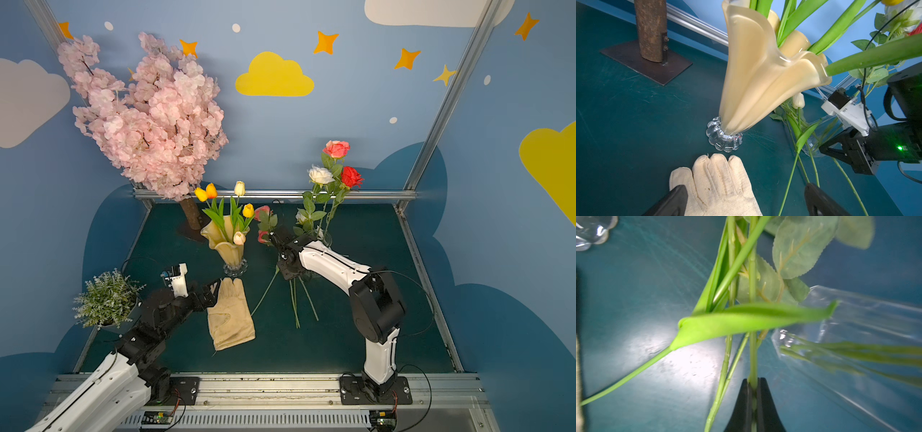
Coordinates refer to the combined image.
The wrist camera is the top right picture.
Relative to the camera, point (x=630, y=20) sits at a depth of 361 millimetres.
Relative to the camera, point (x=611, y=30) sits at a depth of 312 millimetres.
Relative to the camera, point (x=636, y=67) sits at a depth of 279 millimetres.
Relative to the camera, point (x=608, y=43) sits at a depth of 287 millimetres.
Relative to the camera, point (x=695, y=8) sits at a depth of 400 millimetres.
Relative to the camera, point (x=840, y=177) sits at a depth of 391 millimetres.
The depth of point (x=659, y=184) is 178 millimetres.
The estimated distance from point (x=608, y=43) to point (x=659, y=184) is 336 millimetres.
